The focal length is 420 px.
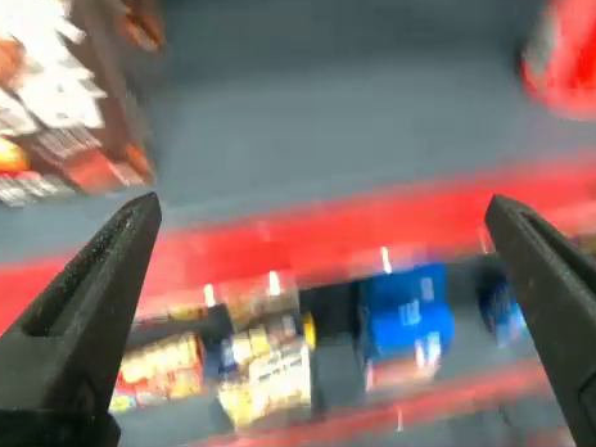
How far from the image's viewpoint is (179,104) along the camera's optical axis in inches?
11.88

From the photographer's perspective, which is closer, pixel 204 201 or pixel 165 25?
pixel 204 201

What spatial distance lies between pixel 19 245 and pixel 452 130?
10.44 inches

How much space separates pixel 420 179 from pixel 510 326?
43.6 cm

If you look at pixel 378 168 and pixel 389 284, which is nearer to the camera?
pixel 378 168

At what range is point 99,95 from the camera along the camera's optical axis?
205 mm

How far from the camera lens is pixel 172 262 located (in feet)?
0.737

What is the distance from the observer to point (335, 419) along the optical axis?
1.763 feet

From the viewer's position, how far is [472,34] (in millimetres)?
355

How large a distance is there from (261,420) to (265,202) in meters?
0.378

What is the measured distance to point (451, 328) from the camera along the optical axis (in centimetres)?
48.2

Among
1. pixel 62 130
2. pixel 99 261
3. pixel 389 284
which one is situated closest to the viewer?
pixel 99 261

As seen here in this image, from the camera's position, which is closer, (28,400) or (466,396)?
(28,400)

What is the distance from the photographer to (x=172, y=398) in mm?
541

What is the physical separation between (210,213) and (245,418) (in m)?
0.353

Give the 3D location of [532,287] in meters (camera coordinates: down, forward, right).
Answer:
(0.016, 0.104, 0.058)

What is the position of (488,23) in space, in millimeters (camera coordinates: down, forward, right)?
(-172, 367, 164)

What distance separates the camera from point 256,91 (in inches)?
12.19

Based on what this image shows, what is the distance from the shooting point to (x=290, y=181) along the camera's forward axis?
249mm

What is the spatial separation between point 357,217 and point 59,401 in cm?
18.5

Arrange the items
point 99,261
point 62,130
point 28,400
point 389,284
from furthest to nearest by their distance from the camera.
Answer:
point 389,284, point 62,130, point 99,261, point 28,400

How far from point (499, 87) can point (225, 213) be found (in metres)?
0.217

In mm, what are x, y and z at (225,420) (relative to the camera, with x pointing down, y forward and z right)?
(249, 529, -92)
